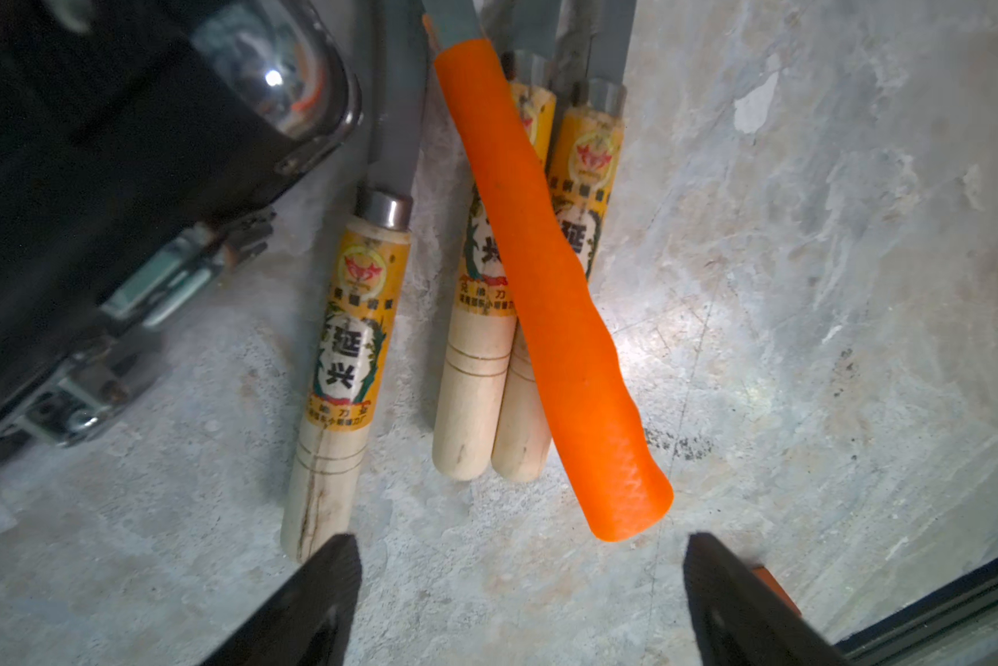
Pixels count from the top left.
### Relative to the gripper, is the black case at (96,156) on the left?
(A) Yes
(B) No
A

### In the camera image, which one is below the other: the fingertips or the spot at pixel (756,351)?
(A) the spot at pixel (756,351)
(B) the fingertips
B

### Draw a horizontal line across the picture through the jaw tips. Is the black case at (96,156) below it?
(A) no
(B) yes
A

